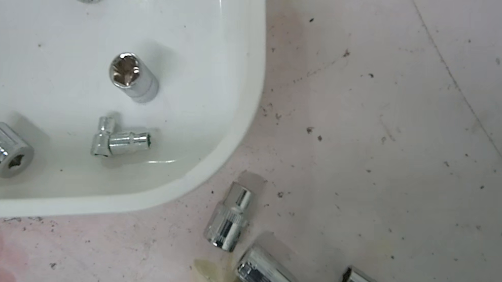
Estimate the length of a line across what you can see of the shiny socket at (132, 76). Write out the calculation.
Physical size: about 2.6 cm
Edge pixels: (113, 58), (153, 97)
Size in the image = sqrt((153 - 113)^2 + (97 - 58)^2) = 56 px
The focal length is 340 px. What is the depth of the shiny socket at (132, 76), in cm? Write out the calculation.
Distance from the camera = focal length * physical size / size in the image = 340 * 2.6 / 56 = 15.8 cm
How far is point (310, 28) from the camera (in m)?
0.184
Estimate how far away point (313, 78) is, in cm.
18.1
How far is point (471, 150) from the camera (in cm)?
17.0
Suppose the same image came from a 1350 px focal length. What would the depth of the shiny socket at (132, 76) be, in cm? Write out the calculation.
Distance from the camera = focal length * physical size / size in the image = 1350 * 2.6 / 56 = 62.7 cm
